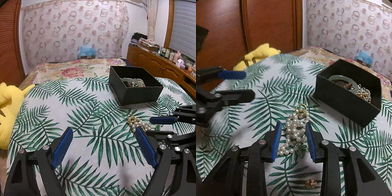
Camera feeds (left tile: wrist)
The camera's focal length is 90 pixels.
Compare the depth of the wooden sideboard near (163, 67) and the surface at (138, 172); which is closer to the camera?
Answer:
the surface at (138, 172)
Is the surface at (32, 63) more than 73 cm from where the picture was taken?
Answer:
yes
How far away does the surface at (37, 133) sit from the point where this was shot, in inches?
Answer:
6.4 in
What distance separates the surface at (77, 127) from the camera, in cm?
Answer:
18.5 cm
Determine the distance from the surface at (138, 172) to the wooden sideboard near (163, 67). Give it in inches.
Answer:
61.1 in
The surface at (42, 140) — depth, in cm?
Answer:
15.3 cm
